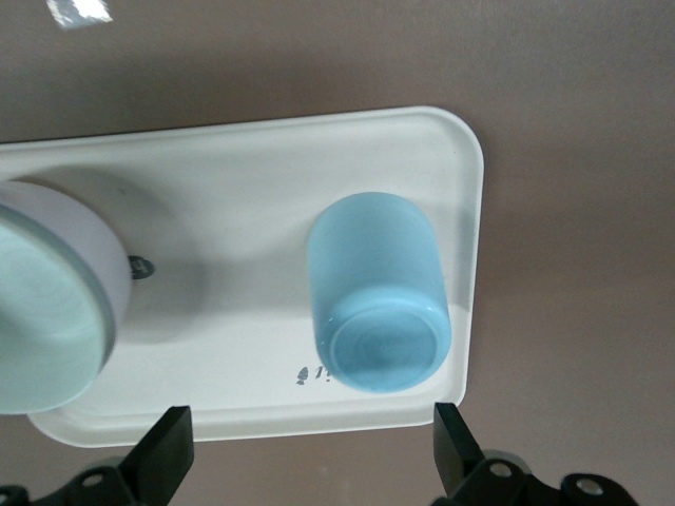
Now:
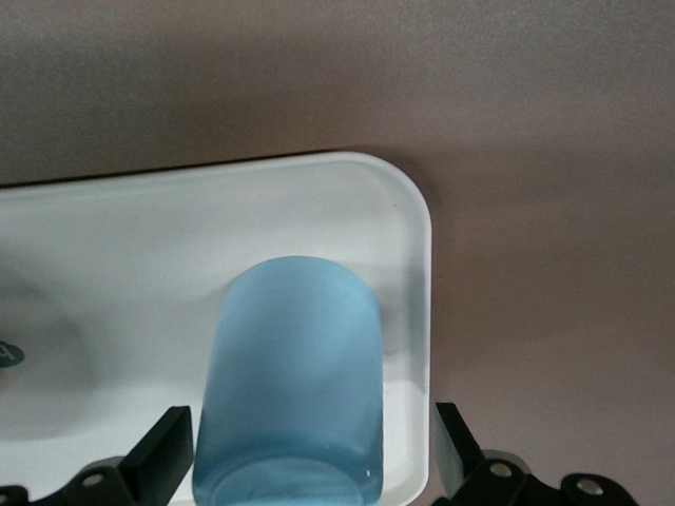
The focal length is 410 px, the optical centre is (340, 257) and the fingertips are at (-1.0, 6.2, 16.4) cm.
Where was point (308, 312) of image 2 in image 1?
[389, 227]
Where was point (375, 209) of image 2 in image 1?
[440, 155]
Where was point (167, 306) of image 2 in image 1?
[269, 231]
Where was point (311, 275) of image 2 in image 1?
[388, 204]
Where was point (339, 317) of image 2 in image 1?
[412, 232]
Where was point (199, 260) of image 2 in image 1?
[299, 194]
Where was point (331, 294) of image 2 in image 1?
[404, 217]
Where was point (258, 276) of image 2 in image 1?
[347, 204]
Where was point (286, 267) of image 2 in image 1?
[368, 198]
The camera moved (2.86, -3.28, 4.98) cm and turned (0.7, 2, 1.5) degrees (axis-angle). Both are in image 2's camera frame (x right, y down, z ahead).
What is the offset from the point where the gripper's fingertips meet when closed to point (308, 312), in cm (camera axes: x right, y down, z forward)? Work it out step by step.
Match in image 1: (389, 227)
Lens distortion: small
Corrected for the turn = (389, 227) rotated by (-0.7, -2, -1.5) degrees = (374, 231)
Disparity in y = 231 - 312 = -81 px
Pixels from centre = 231 - 257 = -26 px
Depth = (focal length × move down - pixels from centre × move ahead) / disparity = (410 × (-3.28) - (-26) × 4.98) / (-81) = (-1344.8 - (-129.48)) / (-81) = -1215.32 / (-81) = 15.0 cm
Right of the camera = (x - centre x) × depth / focal length = (308 - 340) × 15.0 / 410 = -1.2 cm
Down from the camera = (y - centre y) × depth / focal length = (312 - 257) × 15.0 / 410 = 2.0 cm
From the fingertips = (right, down, depth) - fingertips = (-1.2, 2.0, 15.0) - (-1.0, 6.2, 16.4) = (-0.2, -4.2, -1.4) cm
Between the fingers? no
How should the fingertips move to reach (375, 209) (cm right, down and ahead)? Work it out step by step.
Match in image 1: (440, 155)
Lens distortion: small
Corrected for the turn = (440, 155) rotated by (-0.7, -2, -1.5) degrees = (422, 159)
Disparity in y = 159 - 209 = -50 px
Pixels from centre = 159 - 257 = -98 px
Depth = (focal length × move down - pixels from centre × move ahead) / disparity = (410 × (-3.28) - (-98) × 4.98) / (-50) = (-1344.8 - (-488.04)) / (-50) = -856.76 / (-50) = 17.1 cm
Right of the camera = (x - centre x) × depth / focal length = (375 - 340) × 17.1 / 410 = 1.5 cm
Down from the camera = (y - centre y) × depth / focal length = (209 - 257) × 17.1 / 410 = -2.0 cm
From the fingertips = (right, down, depth) - fingertips = (1.5, -2.0, 17.1) - (-1.0, 6.2, 16.4) = (2.5, -8.2, 0.7) cm
Between the fingers? no
